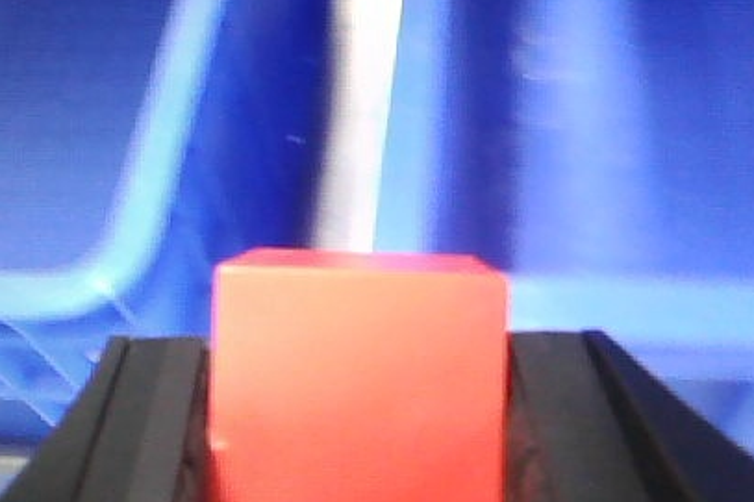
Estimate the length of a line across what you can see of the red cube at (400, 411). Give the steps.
Real span ≈ 3.2 cm
Edges: (208, 405), (506, 415)
Apparent span = √((506 − 208)² + (415 − 405)²) = 298 px
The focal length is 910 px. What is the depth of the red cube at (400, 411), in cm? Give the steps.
Distance = focal length × real span ÷ apparent span = 910 × 3.2 ÷ 298 = 9.8 cm
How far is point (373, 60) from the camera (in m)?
0.52
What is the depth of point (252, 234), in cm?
39.7
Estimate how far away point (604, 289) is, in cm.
24.1
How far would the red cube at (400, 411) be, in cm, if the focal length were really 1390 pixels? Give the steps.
Distance = focal length × real span ÷ apparent span = 1390 × 3.2 ÷ 298 = 14.9 cm
